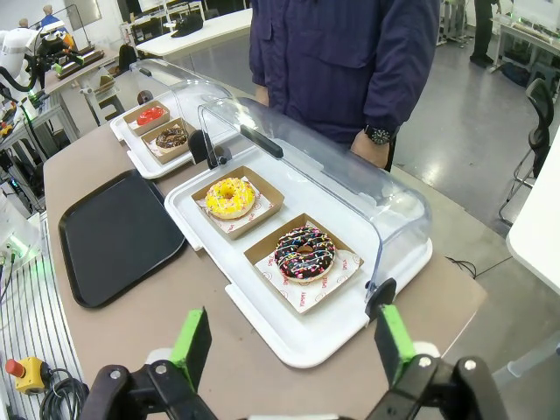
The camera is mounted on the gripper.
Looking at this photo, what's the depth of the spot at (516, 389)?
About 32.4 inches from the camera.
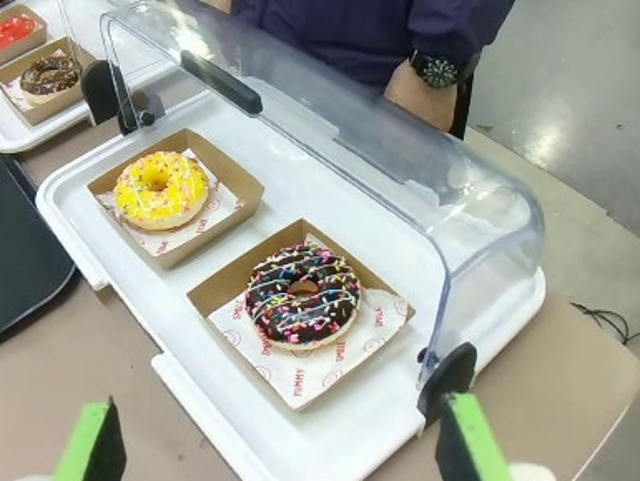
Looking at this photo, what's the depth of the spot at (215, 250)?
About 21.0 inches from the camera.
